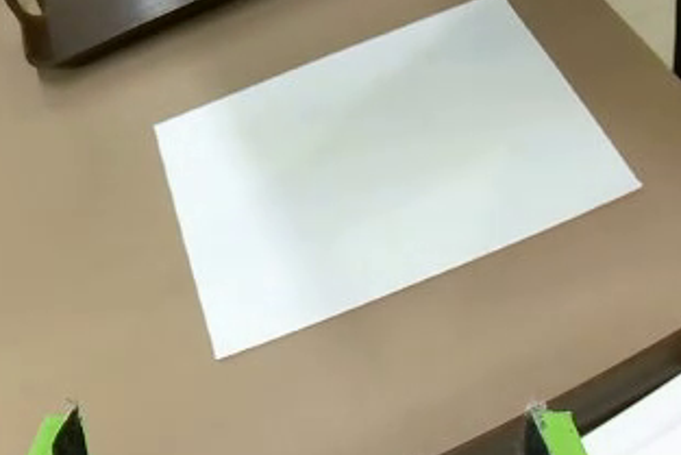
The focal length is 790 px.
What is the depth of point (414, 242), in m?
0.499
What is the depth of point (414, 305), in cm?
47.5
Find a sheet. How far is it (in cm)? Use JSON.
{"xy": [436, 142], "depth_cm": 53.8}
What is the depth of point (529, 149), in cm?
52.0
